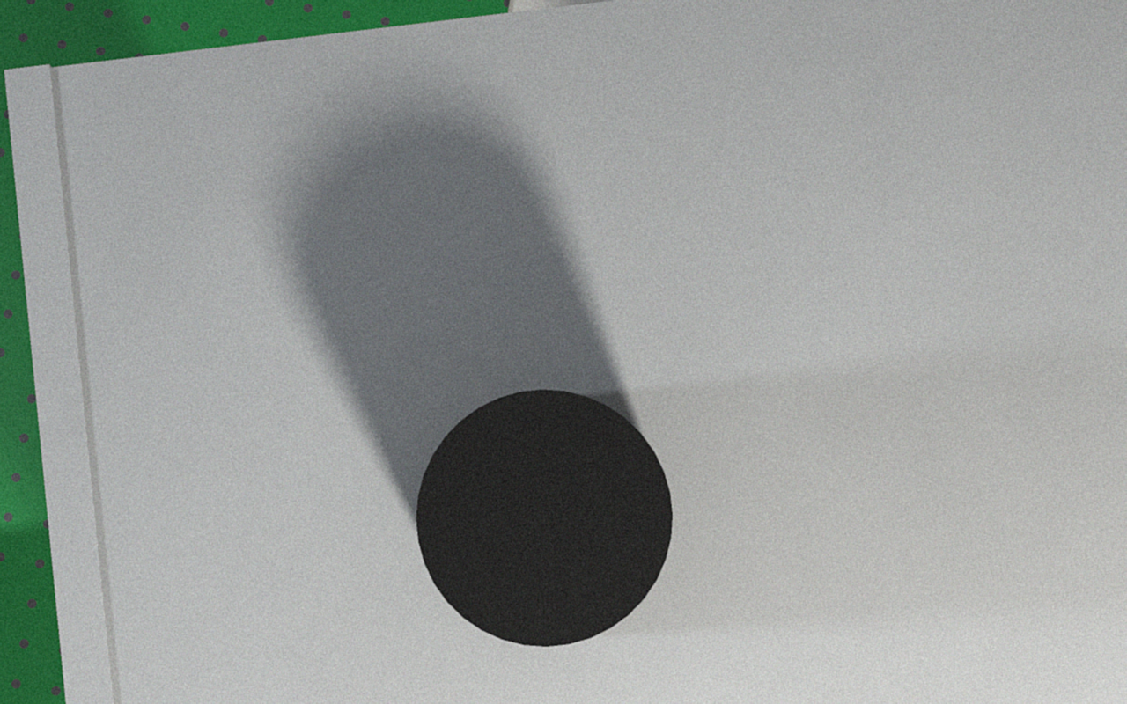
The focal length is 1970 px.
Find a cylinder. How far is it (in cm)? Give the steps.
Pixel: (544, 517)
Edges: (454, 427), (634, 608)
Size in pixels = sqrt((634 - 454)^2 + (608 - 427)^2) = 255 px
Physical size ≈ 4.6 cm
Depth = focal length * physical size / size in pixels = 1970 * 4.6 / 255 = 35.5 cm
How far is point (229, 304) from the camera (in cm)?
38.9
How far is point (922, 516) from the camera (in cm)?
38.5
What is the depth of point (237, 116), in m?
0.393
